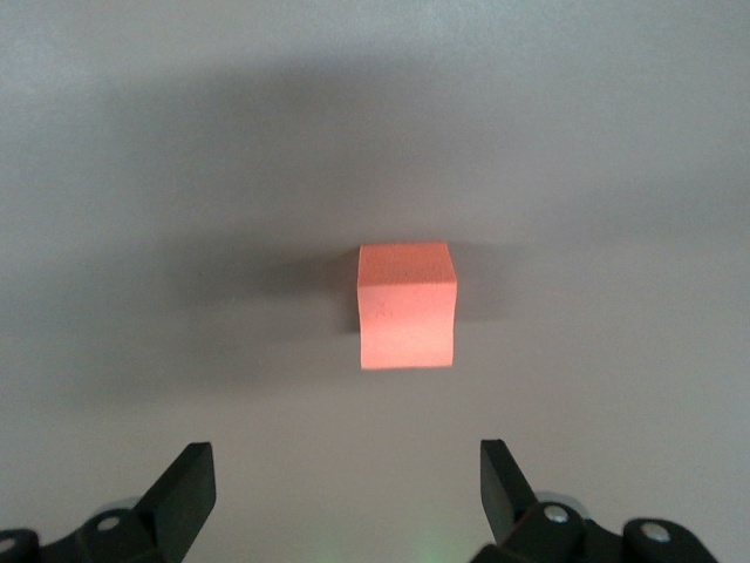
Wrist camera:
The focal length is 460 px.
The end effector reaches the orange block with its fingertips after moving 2.9 cm to the right, 4.5 cm up and 11.0 cm forward.
